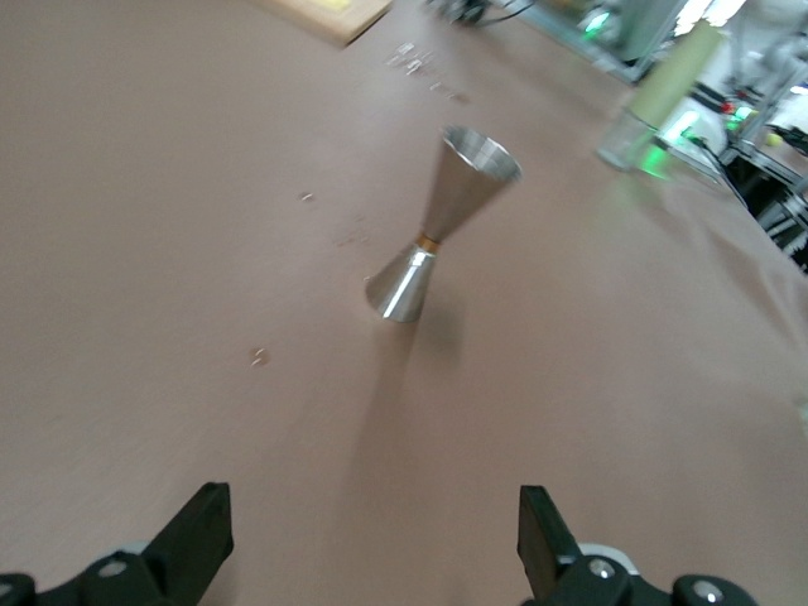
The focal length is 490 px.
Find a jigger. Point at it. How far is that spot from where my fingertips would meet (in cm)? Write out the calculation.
Where the fingertips would meet: pixel (377, 493), depth ≈ 16.4 cm
Jigger: pixel (434, 227), depth ≈ 28.5 cm
Forward = object depth − fingertip depth = 28.5 − 16.4 = 12.1 cm
Right of the fingertips ≈ 2.6 cm
Down from the fingertips ≈ -10.9 cm
Total distance = √(forward² + right² + down²) = √(12.1² + 2.6² + (-10.9)²) = 16.5 cm
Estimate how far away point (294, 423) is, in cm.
22.8
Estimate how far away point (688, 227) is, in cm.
76.8
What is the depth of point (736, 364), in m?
0.491
